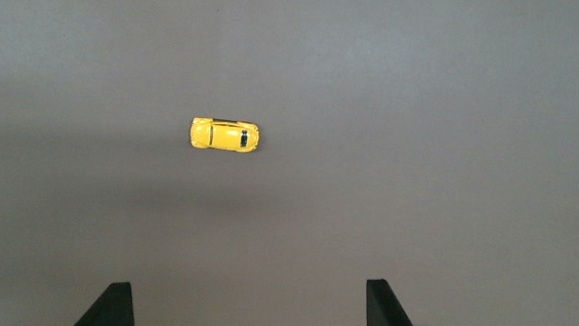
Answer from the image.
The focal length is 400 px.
est. length of the yellow beetle car at [225, 136] = 4.0 inches
the yellow beetle car at [225, 136] width across = 1.6 inches
